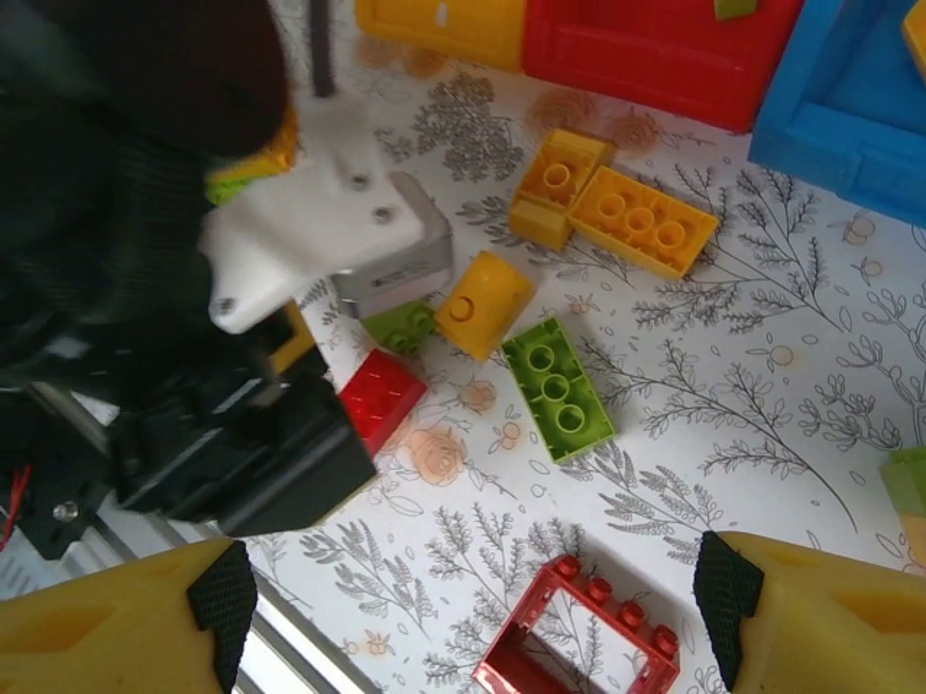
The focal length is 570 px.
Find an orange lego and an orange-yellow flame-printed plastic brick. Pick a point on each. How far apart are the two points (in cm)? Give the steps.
Orange lego: at (494, 292), depth ≈ 27.9 cm
Orange-yellow flame-printed plastic brick: at (618, 213), depth ≈ 27.9 cm
Gap in the image plane ≈ 7.3 cm
Depth gap = 27.9 - 27.9 = 0.0 cm
Distance = √(gap in the image plane² + depth gap²) = √(7.3² + 0.0²) = 7.3 cm
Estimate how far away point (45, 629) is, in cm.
6.8
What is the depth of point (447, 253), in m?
0.190
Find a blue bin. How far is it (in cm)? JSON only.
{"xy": [841, 123], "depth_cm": 21.6}
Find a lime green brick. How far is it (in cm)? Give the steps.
Position in the image: (560, 396)
Edge pixels: (526, 332), (586, 449)
Span in pixels = √((586 - 526)² + (449 - 332)²) = 131 px
Actual span ≈ 6.2 cm
Distance = focal length × actual span / span in pixels = 570 × 6.2 / 131 = 27.0 cm
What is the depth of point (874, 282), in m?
0.248
